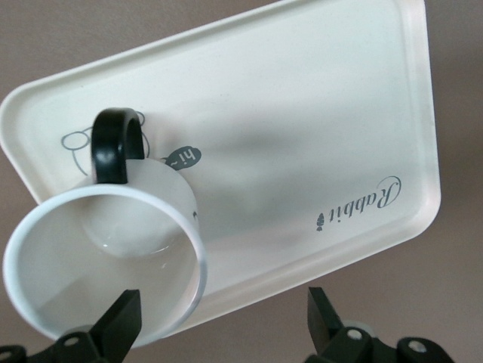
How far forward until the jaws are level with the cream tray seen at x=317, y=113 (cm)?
7.9
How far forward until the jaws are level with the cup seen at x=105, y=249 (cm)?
6.6
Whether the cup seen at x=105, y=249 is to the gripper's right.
no
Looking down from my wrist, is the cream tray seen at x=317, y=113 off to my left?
no
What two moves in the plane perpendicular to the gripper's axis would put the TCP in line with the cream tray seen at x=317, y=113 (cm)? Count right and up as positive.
(6.9, 11.3)
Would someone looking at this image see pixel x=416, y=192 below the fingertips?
no
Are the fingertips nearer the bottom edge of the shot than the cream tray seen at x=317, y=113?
yes
